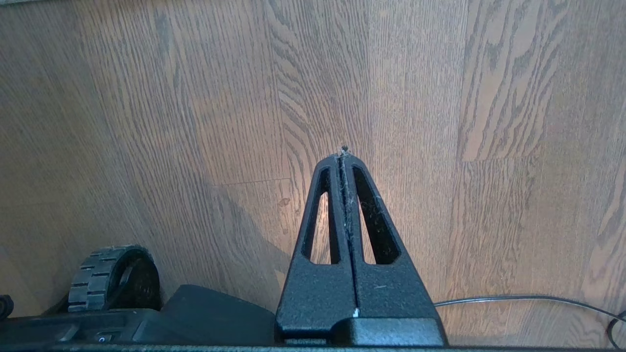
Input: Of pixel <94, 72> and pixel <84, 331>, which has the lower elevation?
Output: pixel <94, 72>
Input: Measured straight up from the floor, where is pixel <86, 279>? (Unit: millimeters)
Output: 105
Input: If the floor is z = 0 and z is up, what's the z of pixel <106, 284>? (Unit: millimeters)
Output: 111
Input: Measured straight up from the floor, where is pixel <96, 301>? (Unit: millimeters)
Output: 125
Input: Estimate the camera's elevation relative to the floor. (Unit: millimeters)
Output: 442
